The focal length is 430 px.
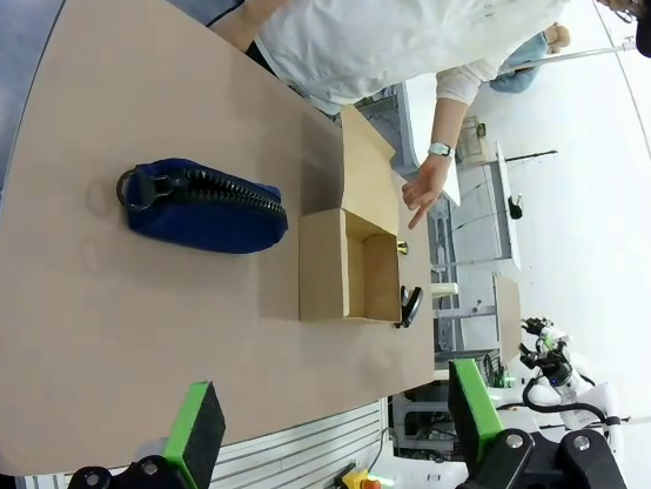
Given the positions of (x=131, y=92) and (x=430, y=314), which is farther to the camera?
(x=430, y=314)

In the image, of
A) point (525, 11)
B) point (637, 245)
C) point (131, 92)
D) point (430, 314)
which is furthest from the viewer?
point (637, 245)

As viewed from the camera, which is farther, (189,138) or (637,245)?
(637,245)

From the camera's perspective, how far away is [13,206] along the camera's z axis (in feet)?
1.071

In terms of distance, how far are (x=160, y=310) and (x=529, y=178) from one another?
4471 millimetres

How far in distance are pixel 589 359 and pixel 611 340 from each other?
298mm

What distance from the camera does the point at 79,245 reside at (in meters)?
0.387

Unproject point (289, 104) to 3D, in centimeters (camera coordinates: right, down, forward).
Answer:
(-6.6, -25.9, 75.4)

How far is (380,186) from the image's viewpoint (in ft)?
2.749

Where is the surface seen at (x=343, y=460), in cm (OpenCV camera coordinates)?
(4.7, 55.4, 99.7)

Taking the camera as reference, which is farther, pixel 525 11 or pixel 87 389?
pixel 525 11

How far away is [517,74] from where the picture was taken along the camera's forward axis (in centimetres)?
252.4

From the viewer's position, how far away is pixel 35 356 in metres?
0.327

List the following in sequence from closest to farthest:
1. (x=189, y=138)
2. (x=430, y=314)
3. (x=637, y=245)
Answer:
(x=189, y=138), (x=430, y=314), (x=637, y=245)

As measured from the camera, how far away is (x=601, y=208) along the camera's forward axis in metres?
3.709

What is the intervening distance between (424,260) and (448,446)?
1963 mm

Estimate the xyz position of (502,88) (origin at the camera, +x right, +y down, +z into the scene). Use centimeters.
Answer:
(126.0, -112.1, 272.6)

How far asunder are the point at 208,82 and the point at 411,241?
0.779 m

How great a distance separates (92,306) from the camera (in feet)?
1.287

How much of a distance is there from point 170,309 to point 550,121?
15.573ft

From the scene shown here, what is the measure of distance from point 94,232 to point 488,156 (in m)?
4.287

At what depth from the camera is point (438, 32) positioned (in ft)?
2.254

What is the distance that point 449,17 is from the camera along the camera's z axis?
66.0cm
